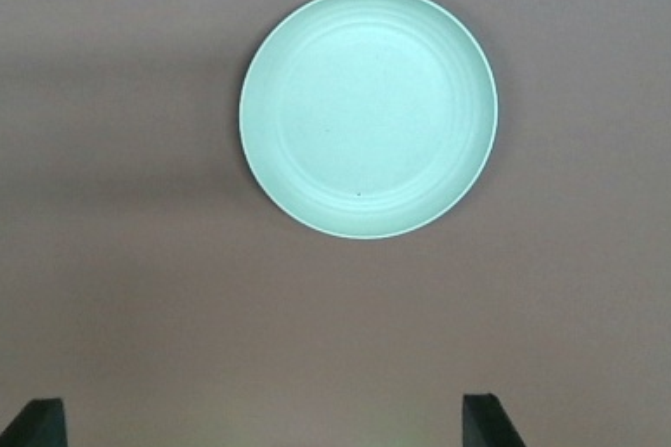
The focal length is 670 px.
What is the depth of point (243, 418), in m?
0.710
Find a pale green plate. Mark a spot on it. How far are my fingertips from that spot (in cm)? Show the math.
Where the fingertips would meet: at (265, 408), depth ≈ 16.4 cm
Pale green plate: at (368, 101), depth ≈ 60.0 cm
Ahead = object depth − fingertip depth = 60.0 − 16.4 = 43.6 cm
Right of the fingertips ≈ 6.3 cm
Down from the fingertips ≈ -11.6 cm
Straight-line distance = √(ahead² + right² + down²) = √(43.6² + 6.3² + (-11.6)²) = 45.6 cm
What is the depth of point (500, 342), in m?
0.678
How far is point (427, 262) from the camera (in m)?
0.651
